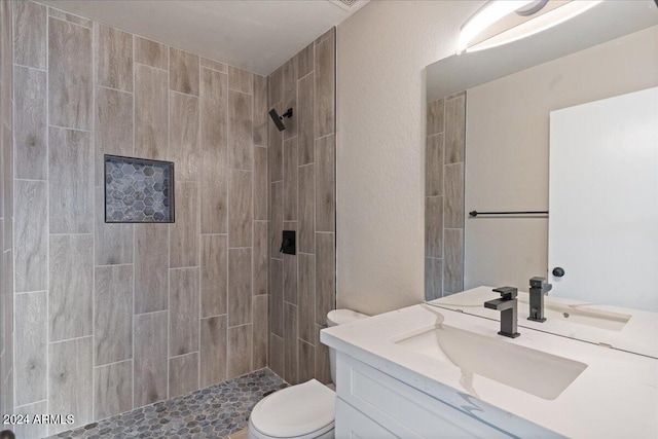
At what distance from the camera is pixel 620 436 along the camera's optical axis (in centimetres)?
55

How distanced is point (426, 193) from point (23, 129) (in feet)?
6.83

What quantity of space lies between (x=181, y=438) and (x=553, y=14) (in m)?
2.54

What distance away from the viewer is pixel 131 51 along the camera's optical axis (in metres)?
1.99

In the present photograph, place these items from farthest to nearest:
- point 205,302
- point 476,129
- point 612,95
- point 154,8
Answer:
point 205,302 > point 154,8 > point 476,129 > point 612,95

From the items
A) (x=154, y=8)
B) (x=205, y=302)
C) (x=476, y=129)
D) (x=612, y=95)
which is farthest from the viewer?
(x=205, y=302)

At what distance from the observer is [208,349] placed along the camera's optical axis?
2293 mm

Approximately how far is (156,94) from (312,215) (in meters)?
1.28

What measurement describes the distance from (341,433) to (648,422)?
0.77 m

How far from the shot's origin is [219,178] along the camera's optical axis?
234 centimetres

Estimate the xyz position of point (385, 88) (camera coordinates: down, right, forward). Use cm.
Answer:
(-64, 28, 158)

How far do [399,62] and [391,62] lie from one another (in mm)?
53

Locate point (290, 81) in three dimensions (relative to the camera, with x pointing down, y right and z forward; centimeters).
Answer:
(-98, -27, 228)

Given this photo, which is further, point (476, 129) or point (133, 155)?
point (133, 155)

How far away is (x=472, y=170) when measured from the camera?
1286 millimetres

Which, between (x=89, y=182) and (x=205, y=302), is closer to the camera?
(x=89, y=182)

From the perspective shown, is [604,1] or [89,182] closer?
[604,1]

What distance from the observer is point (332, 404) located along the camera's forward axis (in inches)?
56.2

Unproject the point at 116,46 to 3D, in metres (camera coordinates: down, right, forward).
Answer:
(-1.05, -1.28, 1.94)

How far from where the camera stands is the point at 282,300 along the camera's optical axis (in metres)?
2.39

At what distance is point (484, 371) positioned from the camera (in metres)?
1.02

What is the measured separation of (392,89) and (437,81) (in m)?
0.24

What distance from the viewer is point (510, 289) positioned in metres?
1.03
